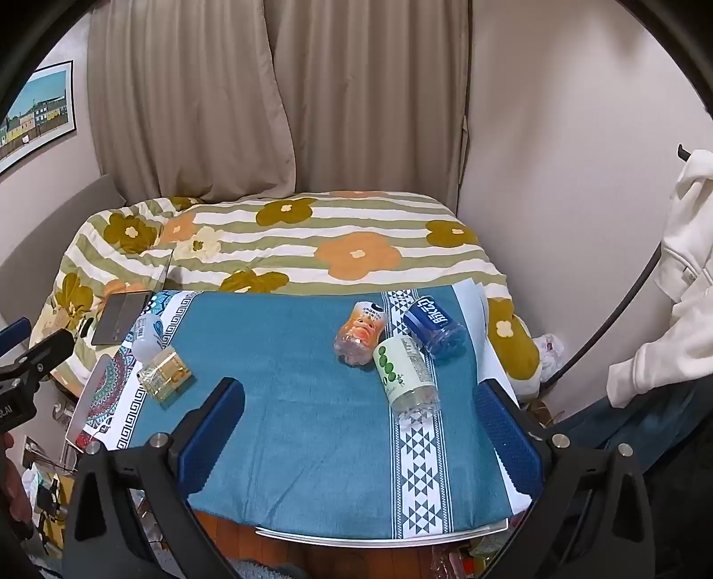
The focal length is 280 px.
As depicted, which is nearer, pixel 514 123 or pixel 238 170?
pixel 514 123

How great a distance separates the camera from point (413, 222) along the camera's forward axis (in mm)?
1101

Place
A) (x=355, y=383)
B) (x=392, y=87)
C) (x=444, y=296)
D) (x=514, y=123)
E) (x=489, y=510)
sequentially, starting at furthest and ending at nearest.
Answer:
(x=392, y=87)
(x=514, y=123)
(x=444, y=296)
(x=355, y=383)
(x=489, y=510)

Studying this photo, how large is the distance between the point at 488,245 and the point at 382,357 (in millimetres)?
1033

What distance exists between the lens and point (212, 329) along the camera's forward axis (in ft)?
1.471

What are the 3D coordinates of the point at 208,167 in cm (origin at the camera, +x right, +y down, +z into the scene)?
(-85.1, -78.2, 126.5)

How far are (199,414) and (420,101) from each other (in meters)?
1.564

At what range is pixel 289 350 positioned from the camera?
421 millimetres

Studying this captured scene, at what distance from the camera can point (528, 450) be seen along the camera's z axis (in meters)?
0.063

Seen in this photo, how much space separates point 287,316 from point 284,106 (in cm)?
117.7

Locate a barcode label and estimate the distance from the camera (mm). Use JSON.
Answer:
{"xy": [142, 326], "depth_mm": 370}

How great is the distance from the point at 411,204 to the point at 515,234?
523 mm

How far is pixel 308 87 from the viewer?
1.045 m

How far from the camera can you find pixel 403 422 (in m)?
0.334

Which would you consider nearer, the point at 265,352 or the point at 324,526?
the point at 324,526

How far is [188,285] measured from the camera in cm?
83.0

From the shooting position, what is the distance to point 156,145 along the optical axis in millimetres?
1048

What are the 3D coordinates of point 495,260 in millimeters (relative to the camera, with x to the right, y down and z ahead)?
(614, -192, 1094)
